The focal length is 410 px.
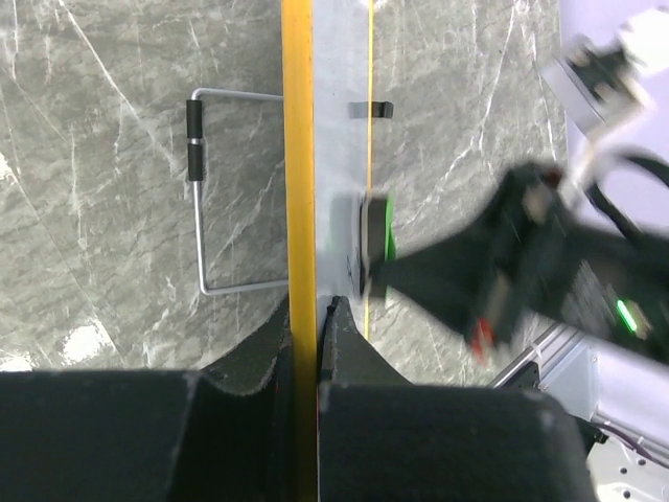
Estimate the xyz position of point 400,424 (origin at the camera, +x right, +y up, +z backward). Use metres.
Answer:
(0.005, -0.014, -0.033)

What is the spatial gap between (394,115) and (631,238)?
25.3 cm

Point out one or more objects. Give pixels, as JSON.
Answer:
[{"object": "metal wire stand", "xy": [200, 209]}]

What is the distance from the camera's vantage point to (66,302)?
267 millimetres

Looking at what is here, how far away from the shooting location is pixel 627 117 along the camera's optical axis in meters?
0.166

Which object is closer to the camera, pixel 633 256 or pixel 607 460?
pixel 633 256

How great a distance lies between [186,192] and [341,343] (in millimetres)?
238

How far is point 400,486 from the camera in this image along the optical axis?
30 mm

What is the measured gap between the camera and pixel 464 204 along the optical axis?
0.467 metres

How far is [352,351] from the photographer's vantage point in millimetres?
91

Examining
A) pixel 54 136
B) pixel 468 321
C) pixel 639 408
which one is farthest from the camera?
pixel 639 408

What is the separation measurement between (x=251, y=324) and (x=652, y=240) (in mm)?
276

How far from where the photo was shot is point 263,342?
96mm

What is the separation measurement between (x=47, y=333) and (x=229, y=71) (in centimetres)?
21.8

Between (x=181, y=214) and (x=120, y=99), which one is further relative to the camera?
(x=181, y=214)

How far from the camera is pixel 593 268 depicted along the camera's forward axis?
7.08 inches

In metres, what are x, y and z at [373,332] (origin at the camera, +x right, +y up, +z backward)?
(0.042, -0.081, -0.425)

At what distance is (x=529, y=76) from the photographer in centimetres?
49.0
